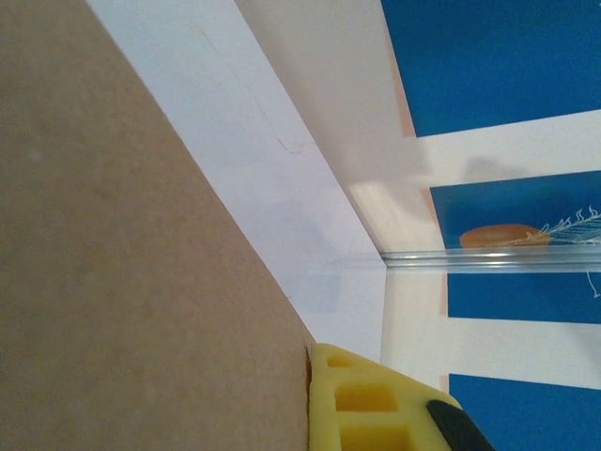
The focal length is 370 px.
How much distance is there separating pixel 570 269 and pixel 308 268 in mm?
573

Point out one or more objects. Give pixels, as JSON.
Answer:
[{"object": "cardboard", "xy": [113, 263]}]

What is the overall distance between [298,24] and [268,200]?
182 millimetres

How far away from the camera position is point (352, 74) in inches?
16.59

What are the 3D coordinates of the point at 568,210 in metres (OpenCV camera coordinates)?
(0.436, -0.023, 0.596)

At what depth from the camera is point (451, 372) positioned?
71.9 cm

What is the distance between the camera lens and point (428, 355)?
29.47 inches

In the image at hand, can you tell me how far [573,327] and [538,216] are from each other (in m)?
0.229

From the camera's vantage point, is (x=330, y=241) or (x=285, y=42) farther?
(x=330, y=241)

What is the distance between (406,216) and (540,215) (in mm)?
221

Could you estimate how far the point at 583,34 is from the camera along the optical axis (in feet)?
1.119

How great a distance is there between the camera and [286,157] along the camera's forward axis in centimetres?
42.6

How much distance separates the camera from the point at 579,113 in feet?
1.379

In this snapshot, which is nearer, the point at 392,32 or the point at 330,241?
the point at 392,32

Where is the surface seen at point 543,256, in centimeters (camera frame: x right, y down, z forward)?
(47.9, 6.1, 72.4)

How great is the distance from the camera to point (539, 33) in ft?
1.136

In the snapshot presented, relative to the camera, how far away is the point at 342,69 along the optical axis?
1.367 feet
